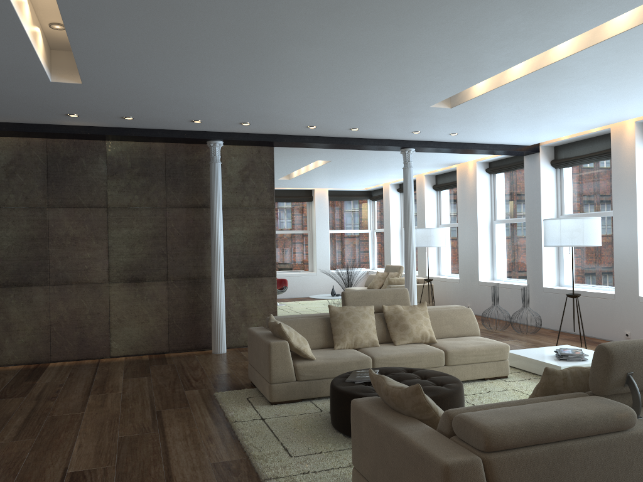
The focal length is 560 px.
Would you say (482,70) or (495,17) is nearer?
(495,17)

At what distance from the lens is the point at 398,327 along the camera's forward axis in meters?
5.86

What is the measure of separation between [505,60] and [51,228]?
5788 millimetres

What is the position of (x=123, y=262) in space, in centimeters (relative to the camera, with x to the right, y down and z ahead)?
(-266, 29, 747)

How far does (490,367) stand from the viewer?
5.71 meters

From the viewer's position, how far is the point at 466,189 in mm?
11173

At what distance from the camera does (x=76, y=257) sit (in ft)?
23.9

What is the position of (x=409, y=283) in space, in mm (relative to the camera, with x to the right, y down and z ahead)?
(1348, 657, 8510)

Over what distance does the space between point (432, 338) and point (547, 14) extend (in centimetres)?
331

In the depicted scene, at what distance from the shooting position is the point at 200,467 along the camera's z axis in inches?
145

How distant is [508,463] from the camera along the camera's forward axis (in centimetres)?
227

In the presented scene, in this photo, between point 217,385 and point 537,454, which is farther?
point 217,385

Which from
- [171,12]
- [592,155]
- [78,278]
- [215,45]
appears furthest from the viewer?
[592,155]

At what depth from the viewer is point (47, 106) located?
597 cm

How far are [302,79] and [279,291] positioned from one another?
334 inches

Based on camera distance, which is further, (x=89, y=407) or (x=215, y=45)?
(x=89, y=407)

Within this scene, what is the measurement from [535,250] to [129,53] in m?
7.26

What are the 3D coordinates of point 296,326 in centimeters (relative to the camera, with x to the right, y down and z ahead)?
(-25, 87, 569)

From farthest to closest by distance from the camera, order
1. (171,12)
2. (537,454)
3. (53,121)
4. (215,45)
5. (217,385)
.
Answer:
1. (53,121)
2. (217,385)
3. (215,45)
4. (171,12)
5. (537,454)

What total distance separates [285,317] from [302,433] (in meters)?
1.75

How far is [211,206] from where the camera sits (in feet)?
25.0

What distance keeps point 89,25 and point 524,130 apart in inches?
235

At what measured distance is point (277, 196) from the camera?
15394 mm
